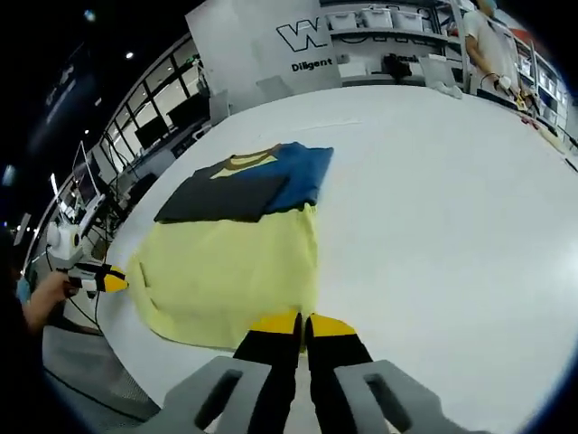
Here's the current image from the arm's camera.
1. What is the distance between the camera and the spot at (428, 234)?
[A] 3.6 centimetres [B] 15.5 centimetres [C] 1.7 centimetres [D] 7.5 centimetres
B
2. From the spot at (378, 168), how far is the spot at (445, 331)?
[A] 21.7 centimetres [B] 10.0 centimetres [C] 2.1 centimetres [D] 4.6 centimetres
A
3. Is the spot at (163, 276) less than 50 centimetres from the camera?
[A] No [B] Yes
B
